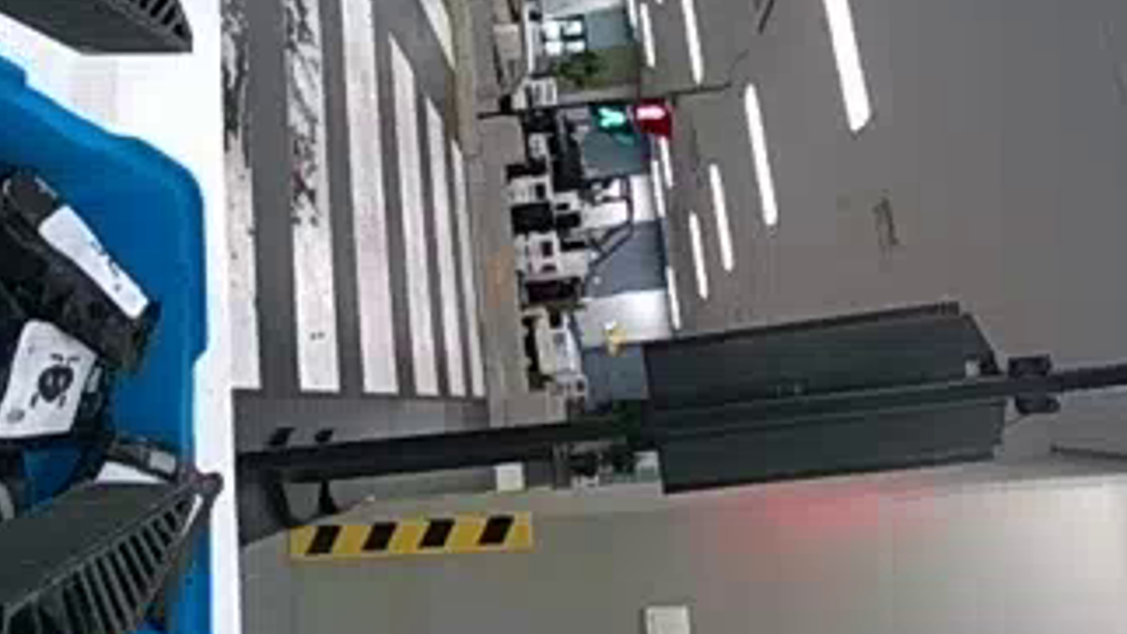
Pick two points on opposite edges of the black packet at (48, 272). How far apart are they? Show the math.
True span ≈ 4.6 cm
Edge pixels: (22, 299), (89, 232)
Apparent span = √((89 - 22)² + (299 - 232)²) = 95 px
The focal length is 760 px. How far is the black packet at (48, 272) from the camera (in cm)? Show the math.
Depth = focal length × true span / apparent span = 760 × 4.6 / 95 = 36.8 cm
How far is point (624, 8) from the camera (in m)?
7.973
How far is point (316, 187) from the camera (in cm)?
314.0
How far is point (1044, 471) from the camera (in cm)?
234.9
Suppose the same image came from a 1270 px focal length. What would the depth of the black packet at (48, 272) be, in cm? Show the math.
Depth = focal length × true span / apparent span = 1270 × 4.6 / 95 = 61.5 cm
